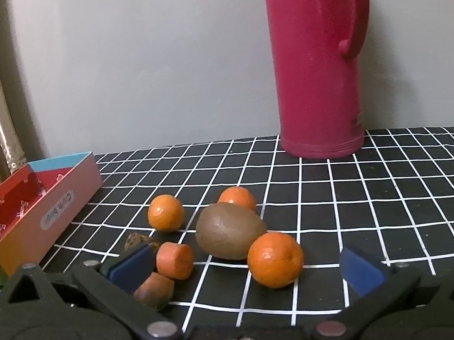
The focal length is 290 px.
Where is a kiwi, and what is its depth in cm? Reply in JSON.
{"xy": [227, 227], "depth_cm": 22.9}
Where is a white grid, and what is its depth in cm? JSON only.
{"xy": [238, 151], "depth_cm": 45.6}
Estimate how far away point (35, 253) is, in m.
0.254
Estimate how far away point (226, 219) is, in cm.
23.3
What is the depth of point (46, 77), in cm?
53.8
